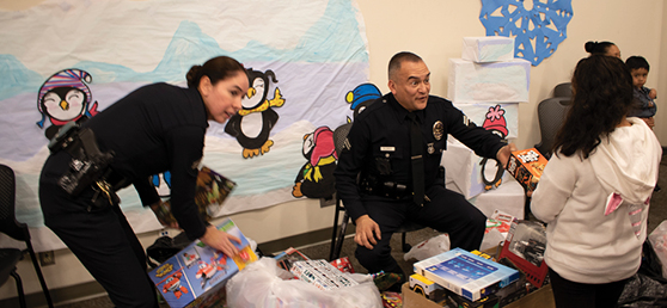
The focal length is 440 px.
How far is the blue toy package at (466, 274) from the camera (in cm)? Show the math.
Edge pixels: (413, 264), (518, 278)
True size ≈ 38.6 cm
Size in pixels = √((518 - 413)² + (278 - 264)²) = 106 px
Distance from the camera = focal length · true size / size in pixels = 440 · 38.6 / 106 = 160.2 cm
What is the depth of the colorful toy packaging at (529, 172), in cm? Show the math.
Edge pixels: (511, 151), (539, 179)
True size ≈ 16.2 cm
Size in pixels = √((539 - 511)² + (179 - 151)²) = 40 px
Distance from the camera = focal length · true size / size in pixels = 440 · 16.2 / 40 = 178.2 cm
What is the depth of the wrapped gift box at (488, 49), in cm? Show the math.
Edge pixels: (462, 50), (514, 49)
True size ≈ 36.0 cm
Size in pixels = √((514 - 462)² + (50 - 49)²) = 52 px
Distance from the camera = focal length · true size / size in pixels = 440 · 36.0 / 52 = 304.6 cm
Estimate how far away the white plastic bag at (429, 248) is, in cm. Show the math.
Edge pixels: (403, 257), (449, 240)
True size ≈ 30.1 cm
Size in pixels = √((449 - 403)² + (257 - 240)²) = 49 px
Distance from the camera = focal length · true size / size in pixels = 440 · 30.1 / 49 = 270.3 cm
